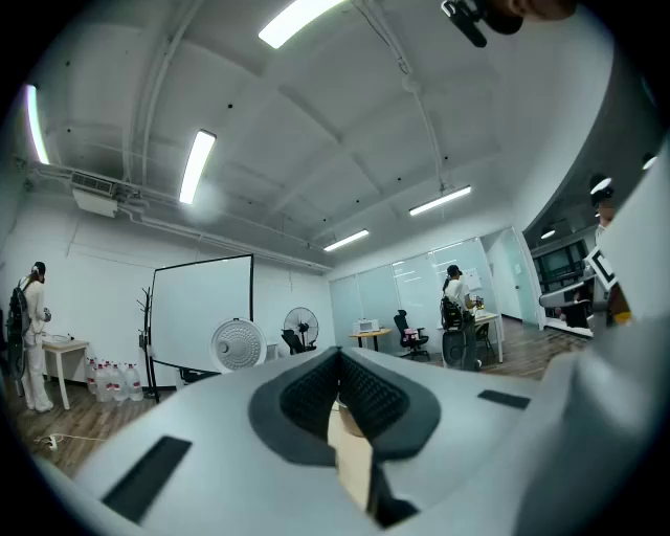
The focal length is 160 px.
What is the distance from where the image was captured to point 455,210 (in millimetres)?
3214

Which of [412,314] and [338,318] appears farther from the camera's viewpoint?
[338,318]

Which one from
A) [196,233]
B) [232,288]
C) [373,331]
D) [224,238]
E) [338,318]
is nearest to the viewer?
[232,288]

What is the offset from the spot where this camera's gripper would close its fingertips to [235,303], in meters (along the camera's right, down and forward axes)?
(-0.728, 0.179, 0.903)

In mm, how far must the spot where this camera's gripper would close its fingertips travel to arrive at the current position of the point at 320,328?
4779

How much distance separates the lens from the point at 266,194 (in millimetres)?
3025

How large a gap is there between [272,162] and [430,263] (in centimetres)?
395.5

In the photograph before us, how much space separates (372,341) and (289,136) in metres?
4.802

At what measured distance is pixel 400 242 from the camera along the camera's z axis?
402.0cm

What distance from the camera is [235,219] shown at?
321.2 centimetres

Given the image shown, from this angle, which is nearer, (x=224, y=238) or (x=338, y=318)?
(x=224, y=238)

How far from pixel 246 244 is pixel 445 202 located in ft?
15.783

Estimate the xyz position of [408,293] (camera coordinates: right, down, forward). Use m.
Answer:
(1.805, 0.562, 3.657)

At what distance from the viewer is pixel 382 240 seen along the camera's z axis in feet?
14.271

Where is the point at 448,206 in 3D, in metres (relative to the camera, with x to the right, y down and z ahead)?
(2.859, -1.624, 3.331)

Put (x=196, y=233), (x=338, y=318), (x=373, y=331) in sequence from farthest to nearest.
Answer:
(x=338, y=318) > (x=373, y=331) > (x=196, y=233)

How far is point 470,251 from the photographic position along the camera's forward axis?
9.567 feet

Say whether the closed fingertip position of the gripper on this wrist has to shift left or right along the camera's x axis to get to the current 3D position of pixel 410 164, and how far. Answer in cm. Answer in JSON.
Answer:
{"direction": "right", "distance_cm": 150.8}

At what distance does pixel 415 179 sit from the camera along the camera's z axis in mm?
2841

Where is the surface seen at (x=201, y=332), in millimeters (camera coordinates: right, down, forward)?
(-1015, 468, 942)

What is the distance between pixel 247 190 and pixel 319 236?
2.216 m

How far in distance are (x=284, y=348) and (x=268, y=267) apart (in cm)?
207.6

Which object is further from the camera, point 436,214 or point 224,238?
point 436,214

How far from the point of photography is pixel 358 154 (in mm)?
2424

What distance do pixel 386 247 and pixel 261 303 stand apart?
3547 mm

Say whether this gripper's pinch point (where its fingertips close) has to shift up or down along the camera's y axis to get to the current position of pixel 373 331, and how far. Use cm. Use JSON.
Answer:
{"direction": "down", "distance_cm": 128.7}

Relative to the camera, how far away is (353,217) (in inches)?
147.63
